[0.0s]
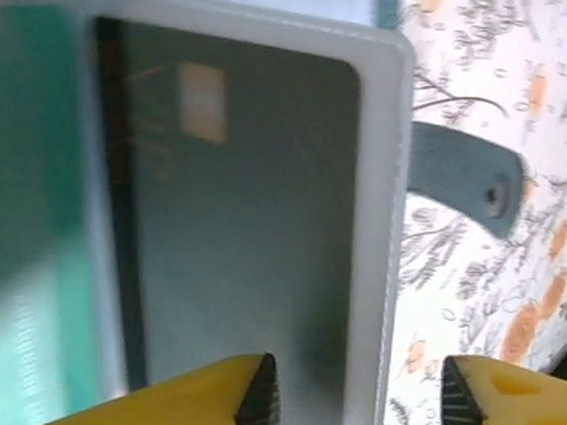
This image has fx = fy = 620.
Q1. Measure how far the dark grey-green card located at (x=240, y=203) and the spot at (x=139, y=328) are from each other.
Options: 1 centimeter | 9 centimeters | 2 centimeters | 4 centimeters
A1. 4 centimeters

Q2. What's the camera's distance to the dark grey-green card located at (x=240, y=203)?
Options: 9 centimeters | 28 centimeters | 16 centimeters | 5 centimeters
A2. 9 centimeters

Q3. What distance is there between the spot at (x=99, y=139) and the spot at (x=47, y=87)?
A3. 1 centimeter.

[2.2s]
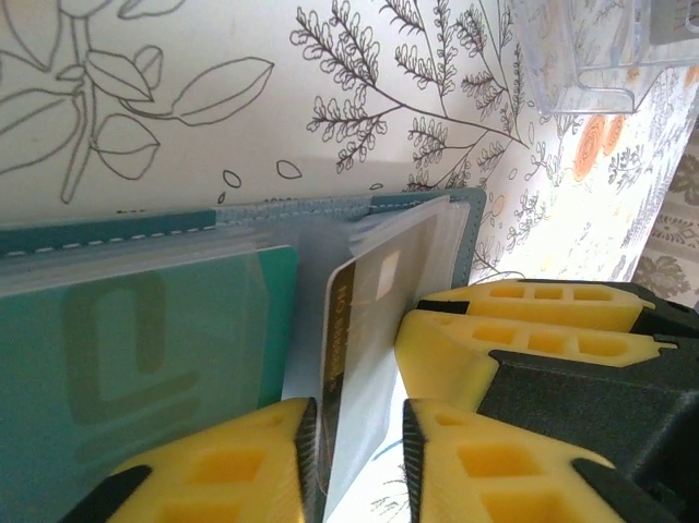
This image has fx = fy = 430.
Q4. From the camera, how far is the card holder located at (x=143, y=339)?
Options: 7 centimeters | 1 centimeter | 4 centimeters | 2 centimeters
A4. 7 centimeters

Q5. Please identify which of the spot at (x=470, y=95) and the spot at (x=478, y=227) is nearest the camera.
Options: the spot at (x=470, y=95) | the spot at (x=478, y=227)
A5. the spot at (x=470, y=95)

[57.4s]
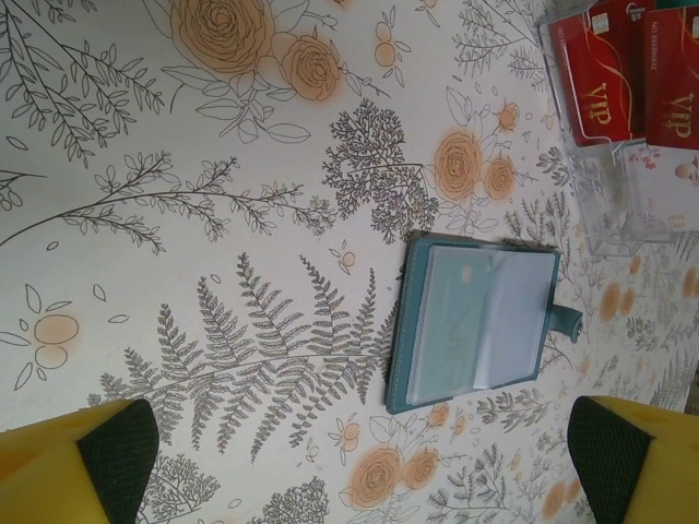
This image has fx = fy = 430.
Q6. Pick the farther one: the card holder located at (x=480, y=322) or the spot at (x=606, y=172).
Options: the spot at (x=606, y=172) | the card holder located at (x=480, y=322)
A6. the spot at (x=606, y=172)

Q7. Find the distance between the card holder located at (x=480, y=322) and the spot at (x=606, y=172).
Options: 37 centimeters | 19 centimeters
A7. 19 centimeters

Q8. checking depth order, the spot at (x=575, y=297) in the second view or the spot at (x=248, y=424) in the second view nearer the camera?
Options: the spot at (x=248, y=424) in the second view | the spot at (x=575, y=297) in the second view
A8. the spot at (x=248, y=424) in the second view

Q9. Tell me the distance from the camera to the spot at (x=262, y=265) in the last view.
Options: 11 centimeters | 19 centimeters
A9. 19 centimeters

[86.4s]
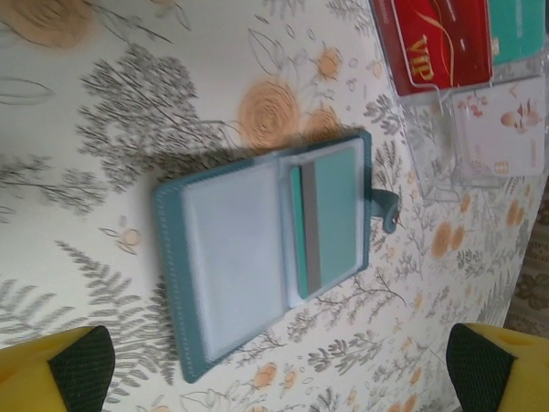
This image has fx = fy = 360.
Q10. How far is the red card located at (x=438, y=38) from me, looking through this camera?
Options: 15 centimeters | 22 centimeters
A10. 22 centimeters

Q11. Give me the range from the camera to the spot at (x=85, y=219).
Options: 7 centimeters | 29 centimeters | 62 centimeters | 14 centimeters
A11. 14 centimeters

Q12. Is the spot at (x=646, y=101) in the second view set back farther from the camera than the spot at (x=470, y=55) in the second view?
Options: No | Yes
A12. Yes

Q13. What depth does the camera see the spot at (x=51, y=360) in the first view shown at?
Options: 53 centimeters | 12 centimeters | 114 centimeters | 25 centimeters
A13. 12 centimeters

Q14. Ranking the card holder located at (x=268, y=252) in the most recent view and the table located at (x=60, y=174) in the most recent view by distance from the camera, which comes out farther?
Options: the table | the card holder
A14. the card holder

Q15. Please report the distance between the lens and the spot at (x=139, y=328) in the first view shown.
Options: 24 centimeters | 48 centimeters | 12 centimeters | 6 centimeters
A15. 12 centimeters

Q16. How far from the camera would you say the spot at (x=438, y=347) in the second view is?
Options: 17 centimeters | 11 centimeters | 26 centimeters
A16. 11 centimeters

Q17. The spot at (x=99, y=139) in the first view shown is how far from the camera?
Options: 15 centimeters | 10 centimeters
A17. 10 centimeters

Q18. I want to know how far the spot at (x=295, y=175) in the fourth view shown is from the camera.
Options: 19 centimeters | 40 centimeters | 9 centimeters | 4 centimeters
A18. 19 centimeters

